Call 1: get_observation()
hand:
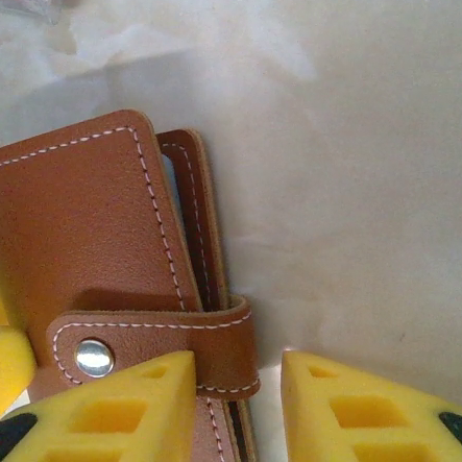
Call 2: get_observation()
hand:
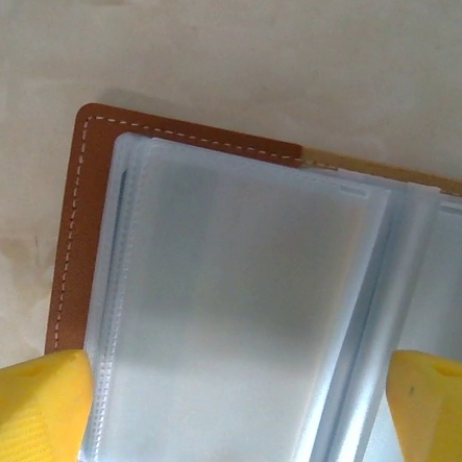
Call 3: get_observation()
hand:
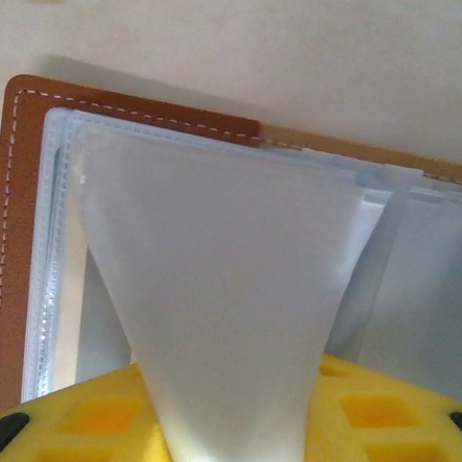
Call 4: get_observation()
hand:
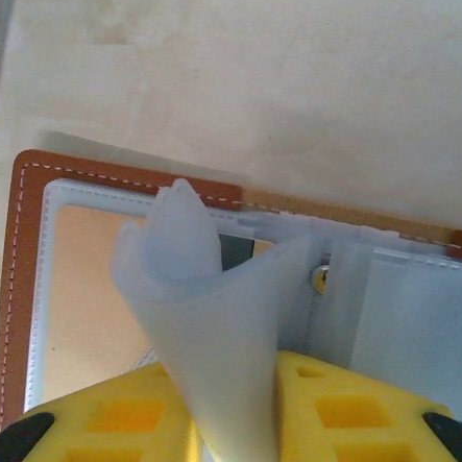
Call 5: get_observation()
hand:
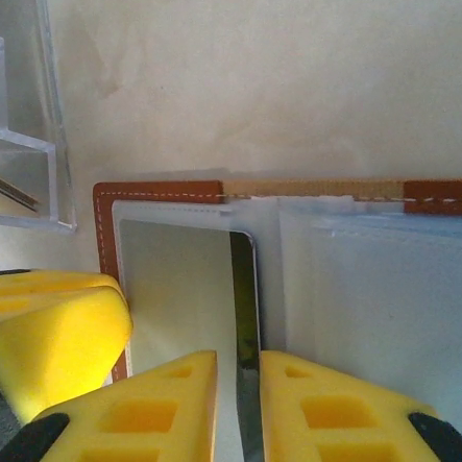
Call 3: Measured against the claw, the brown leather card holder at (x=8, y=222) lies left.
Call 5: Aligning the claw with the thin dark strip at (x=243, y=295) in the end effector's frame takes 0.1 centimetres to the right and 1.4 centimetres up.
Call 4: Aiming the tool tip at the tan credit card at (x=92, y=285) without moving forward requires 3.6 centimetres to the left and 1.4 centimetres up.
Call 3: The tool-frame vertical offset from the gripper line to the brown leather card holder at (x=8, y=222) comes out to 2.9 centimetres up.
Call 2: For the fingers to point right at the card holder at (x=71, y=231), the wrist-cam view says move up.
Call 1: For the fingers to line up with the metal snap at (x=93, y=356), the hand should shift 3.4 centimetres to the left.
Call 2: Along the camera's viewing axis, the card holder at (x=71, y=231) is 10.9 centimetres out.
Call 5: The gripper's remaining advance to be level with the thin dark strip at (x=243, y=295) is 1.0 centimetres.
